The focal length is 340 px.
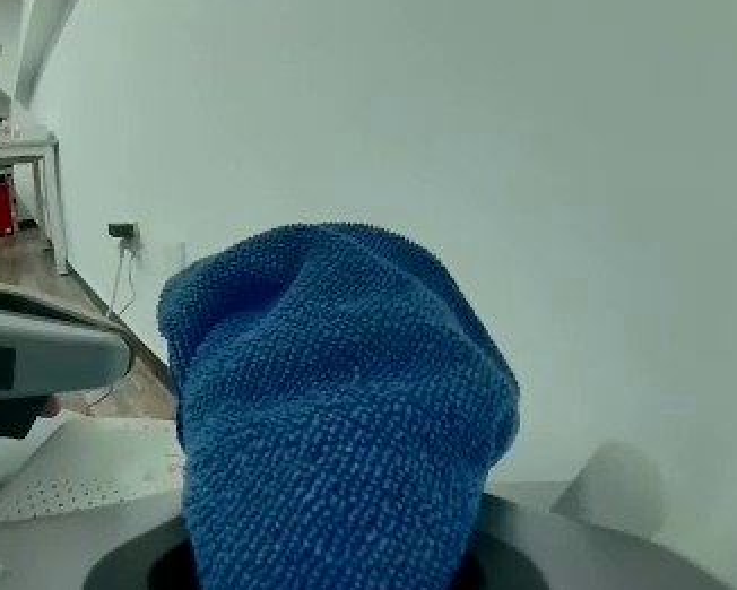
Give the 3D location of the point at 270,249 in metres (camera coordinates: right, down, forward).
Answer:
(-0.024, -0.011, 0.083)

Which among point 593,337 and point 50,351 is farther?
point 593,337

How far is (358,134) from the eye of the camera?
339 mm

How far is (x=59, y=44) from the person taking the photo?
1.11 m

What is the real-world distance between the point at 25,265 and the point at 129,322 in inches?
63.54

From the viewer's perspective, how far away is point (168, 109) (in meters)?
0.54

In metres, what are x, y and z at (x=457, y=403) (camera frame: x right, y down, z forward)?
(0.018, 0.022, 0.067)

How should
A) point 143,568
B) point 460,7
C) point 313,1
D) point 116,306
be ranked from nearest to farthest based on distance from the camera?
point 143,568
point 460,7
point 313,1
point 116,306

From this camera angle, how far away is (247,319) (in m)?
0.08

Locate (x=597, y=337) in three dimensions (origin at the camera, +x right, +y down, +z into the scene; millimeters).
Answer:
(188, 33, 255)

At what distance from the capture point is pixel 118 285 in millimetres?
877

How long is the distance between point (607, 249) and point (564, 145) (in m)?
0.09

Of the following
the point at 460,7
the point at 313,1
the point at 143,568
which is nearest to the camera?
the point at 143,568

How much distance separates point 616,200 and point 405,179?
0.597 ft

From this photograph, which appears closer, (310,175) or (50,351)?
(50,351)

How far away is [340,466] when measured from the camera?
0.06 metres

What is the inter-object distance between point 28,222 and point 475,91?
415.4 cm

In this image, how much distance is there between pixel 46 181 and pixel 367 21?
2011 mm

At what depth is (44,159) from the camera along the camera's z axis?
1.30 metres

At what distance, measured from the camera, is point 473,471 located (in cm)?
6.6

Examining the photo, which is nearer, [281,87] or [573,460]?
[573,460]

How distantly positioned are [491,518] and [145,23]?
96.3cm

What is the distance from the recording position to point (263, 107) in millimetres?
404
